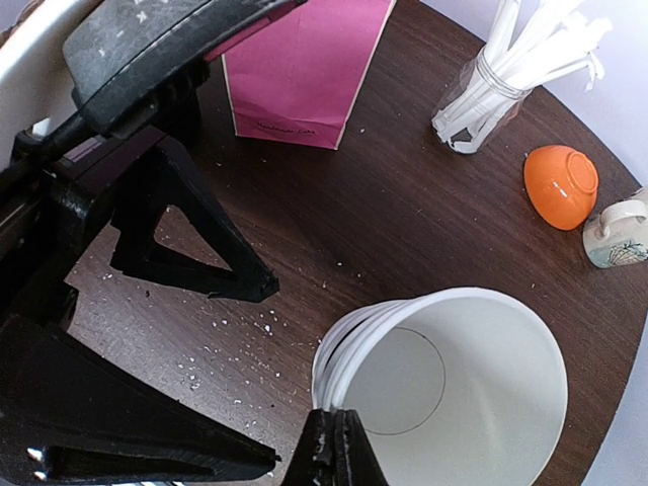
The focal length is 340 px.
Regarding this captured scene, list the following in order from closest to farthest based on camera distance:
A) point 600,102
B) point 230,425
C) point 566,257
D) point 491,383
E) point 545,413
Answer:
point 545,413, point 491,383, point 230,425, point 566,257, point 600,102

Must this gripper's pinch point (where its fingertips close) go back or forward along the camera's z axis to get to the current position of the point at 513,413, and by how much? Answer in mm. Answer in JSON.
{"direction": "forward", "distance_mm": 21}

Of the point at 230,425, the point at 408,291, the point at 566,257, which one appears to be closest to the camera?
the point at 230,425

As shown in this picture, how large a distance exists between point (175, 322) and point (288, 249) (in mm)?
129

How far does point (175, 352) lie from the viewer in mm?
288

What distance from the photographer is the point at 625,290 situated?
37.1 cm

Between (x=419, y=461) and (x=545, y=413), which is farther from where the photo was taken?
(x=419, y=461)

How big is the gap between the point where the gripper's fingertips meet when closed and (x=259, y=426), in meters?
0.233

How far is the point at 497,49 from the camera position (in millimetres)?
242

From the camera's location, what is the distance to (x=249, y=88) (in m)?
0.261

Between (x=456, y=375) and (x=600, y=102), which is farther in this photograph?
(x=600, y=102)

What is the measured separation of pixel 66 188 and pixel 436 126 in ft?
1.191

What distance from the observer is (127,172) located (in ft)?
0.327

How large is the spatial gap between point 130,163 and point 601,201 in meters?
0.563

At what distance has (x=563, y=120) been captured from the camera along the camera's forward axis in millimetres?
426

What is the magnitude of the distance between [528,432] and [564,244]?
35.6 cm

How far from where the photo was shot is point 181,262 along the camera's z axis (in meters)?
0.149

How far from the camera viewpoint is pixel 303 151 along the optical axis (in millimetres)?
353

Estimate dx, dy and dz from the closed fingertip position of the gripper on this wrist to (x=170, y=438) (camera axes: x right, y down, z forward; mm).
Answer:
(-35, -13, -34)

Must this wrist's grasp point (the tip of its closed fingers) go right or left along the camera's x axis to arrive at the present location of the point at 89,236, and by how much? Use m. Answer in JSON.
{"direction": "left", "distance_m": 0.073}

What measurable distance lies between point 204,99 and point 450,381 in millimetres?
368

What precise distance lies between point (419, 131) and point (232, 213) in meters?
0.230

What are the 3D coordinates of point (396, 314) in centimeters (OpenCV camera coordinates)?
(2.0, 2.2, 9.9)

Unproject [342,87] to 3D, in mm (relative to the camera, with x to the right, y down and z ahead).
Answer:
(11, -121, 254)

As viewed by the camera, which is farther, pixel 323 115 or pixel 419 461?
pixel 323 115

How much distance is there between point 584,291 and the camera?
35.9 cm

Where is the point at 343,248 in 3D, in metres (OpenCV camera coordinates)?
(0.014, 0.008, 0.333)
